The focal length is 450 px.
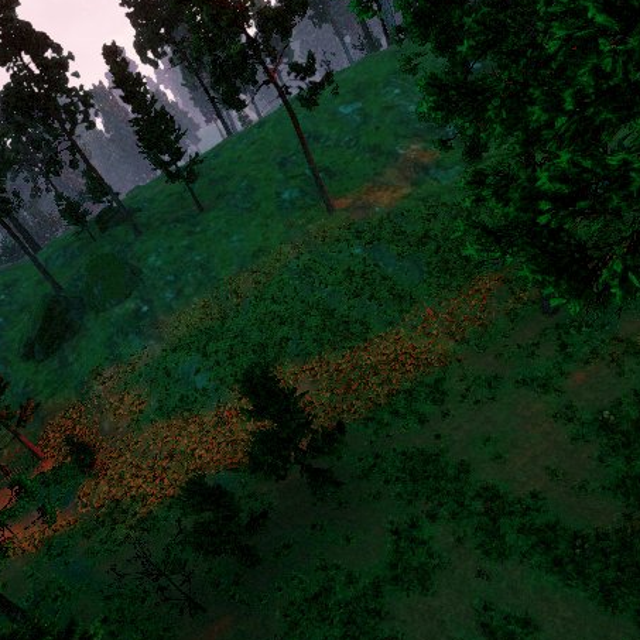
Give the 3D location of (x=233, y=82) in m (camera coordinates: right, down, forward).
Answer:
(-6.64, -17.89, 34.82)

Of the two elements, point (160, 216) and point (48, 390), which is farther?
point (160, 216)

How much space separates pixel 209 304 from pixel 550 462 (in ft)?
90.8

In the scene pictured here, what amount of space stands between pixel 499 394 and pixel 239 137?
4786 centimetres

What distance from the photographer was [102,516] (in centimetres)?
2619

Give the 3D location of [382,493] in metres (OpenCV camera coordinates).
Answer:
(3.06, 8.75, 22.56)

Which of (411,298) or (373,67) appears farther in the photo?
(373,67)

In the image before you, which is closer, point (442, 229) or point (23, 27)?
point (442, 229)

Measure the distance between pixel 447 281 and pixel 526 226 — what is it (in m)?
23.8

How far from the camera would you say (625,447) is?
1985cm

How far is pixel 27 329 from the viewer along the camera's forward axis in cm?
3901

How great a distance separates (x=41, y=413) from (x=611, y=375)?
38977mm

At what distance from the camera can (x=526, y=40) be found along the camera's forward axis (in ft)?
54.6

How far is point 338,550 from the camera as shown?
802 inches

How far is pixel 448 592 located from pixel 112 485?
827 inches

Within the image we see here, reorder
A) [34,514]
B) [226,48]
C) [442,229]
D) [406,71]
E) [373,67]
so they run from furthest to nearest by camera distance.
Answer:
[373,67]
[442,229]
[226,48]
[34,514]
[406,71]

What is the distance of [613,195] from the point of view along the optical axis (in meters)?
6.99

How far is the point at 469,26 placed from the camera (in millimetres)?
10135

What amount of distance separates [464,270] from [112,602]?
93.5ft

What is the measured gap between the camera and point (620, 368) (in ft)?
73.8

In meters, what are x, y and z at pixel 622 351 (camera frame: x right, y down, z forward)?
(14.57, 1.59, 23.22)

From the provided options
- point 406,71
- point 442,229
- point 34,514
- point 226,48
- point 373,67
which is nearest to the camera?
point 406,71

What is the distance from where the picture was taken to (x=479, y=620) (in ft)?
55.0
